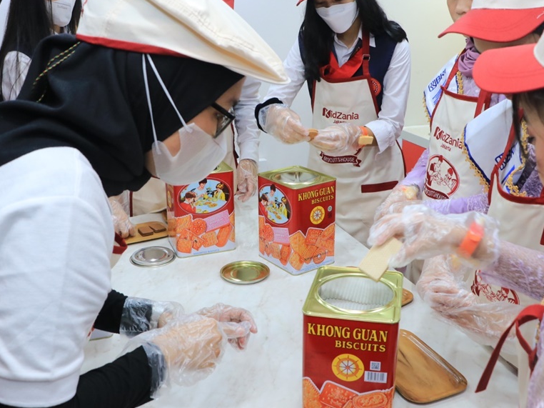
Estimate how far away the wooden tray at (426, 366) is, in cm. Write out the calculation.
Opposite edges: (399, 333), (466, 388)
Real span ≈ 16.7 cm
Span in pixels = √((466 - 399)² + (388 - 333)²) = 87 px
Focal length ≈ 540 px
Depth = focal length × real span / span in pixels = 540 × 16.7 / 87 = 103.7 cm
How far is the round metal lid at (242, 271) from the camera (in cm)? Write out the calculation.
Opposite edges: (220, 272), (269, 272)
Real span ≈ 13.6 cm
Span in pixels = 269 - 220 = 49 px
Depth = focal length × real span / span in pixels = 540 × 13.6 / 49 = 149.9 cm
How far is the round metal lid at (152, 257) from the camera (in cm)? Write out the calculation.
Opposite edges: (130, 259), (175, 254)
Real span ≈ 13.3 cm
Span in pixels = √((175 - 130)² + (259 - 254)²) = 45 px
Depth = focal length × real span / span in pixels = 540 × 13.3 / 45 = 159.6 cm
